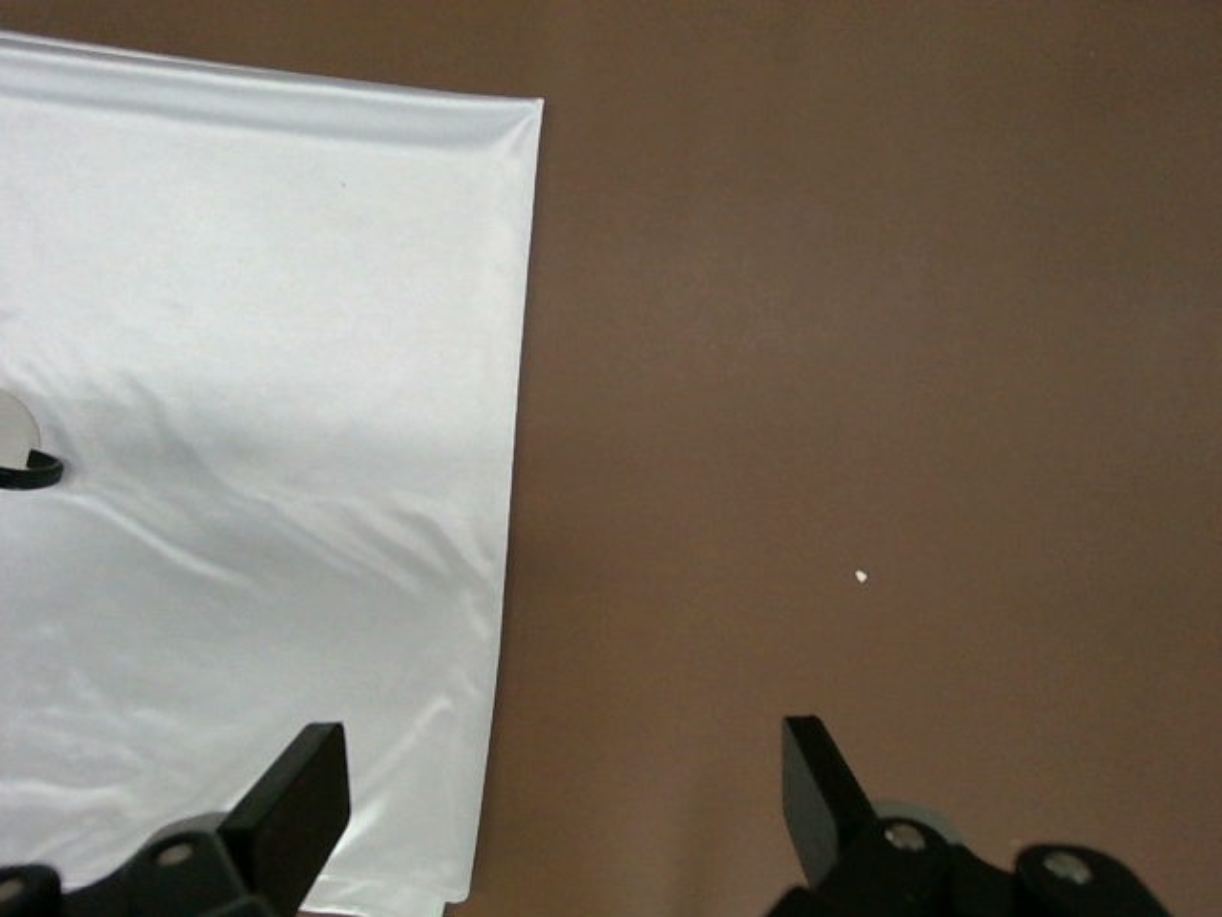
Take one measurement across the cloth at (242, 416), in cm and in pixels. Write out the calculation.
Real size ≈ 60.9 cm
Edges: (211, 809), (271, 72)
Size in pixels = sqrt((271 - 211)^2 + (809 - 72)^2) = 739 px
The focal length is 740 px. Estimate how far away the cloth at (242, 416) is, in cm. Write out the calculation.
Depth = focal length * real size / size in pixels = 740 * 60.9 / 739 = 61.0 cm
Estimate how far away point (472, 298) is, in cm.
58.7
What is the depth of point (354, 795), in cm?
63.6
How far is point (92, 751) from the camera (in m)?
0.62
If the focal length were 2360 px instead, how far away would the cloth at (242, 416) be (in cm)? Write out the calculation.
Depth = focal length * real size / size in pixels = 2360 * 60.9 / 739 = 194.5 cm
